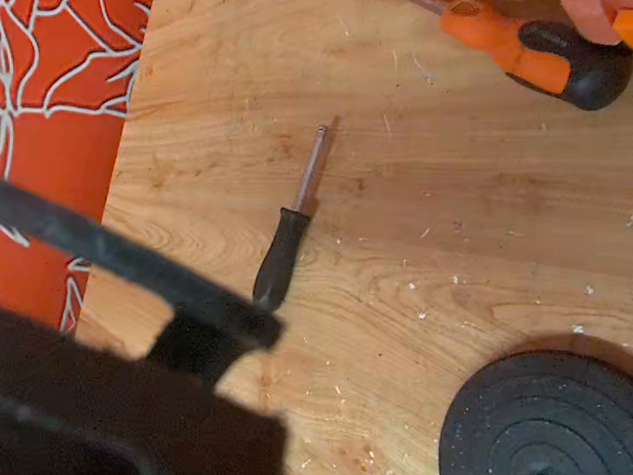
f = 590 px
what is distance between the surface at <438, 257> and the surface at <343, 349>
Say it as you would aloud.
Nine centimetres.

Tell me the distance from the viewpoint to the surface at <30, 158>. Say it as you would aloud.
Sixty-seven centimetres.

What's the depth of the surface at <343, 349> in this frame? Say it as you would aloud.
Forty-four centimetres.

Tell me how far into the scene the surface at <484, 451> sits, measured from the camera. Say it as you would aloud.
Thirty-four centimetres.

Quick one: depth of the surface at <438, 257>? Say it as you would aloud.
Forty-one centimetres.

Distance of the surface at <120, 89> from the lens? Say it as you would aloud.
Seventy-six centimetres.

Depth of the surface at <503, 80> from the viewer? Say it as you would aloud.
Forty centimetres.

